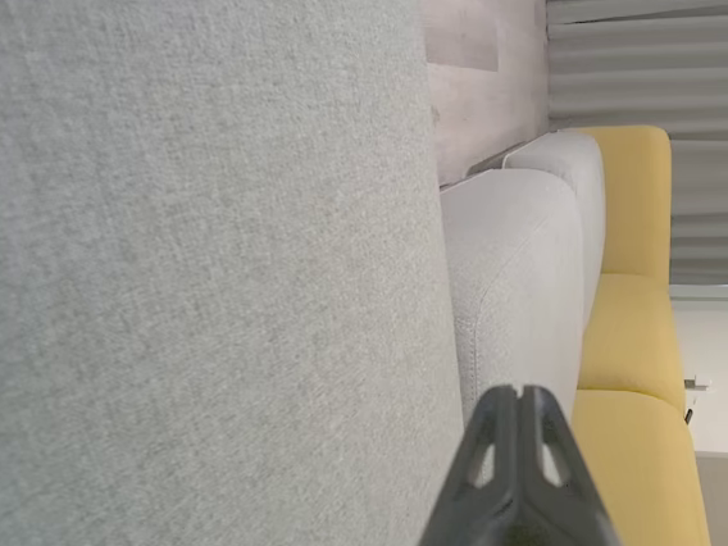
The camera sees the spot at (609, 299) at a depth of 232.8 centimetres.
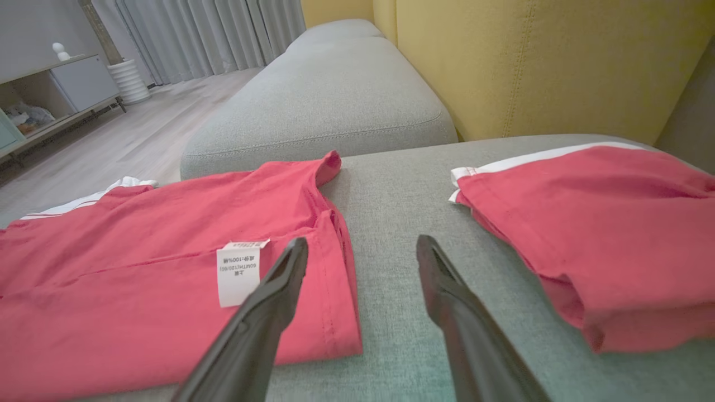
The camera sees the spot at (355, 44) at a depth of 103.7 centimetres.
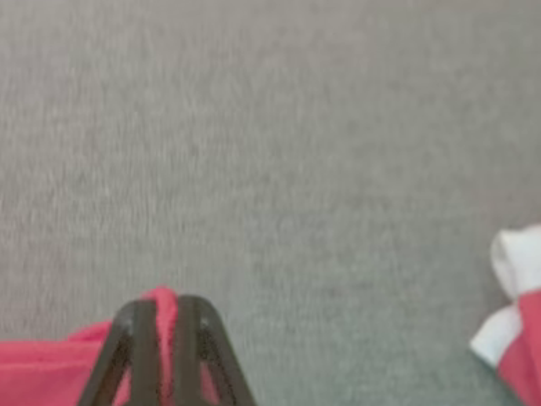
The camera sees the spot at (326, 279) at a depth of 17.2 centimetres.
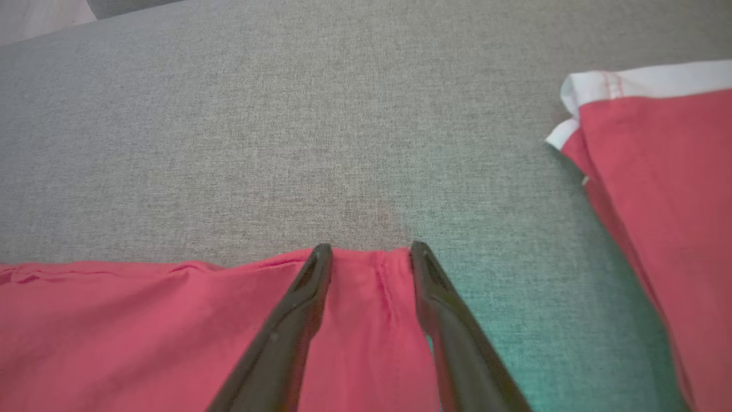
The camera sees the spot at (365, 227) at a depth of 12.0 centimetres.
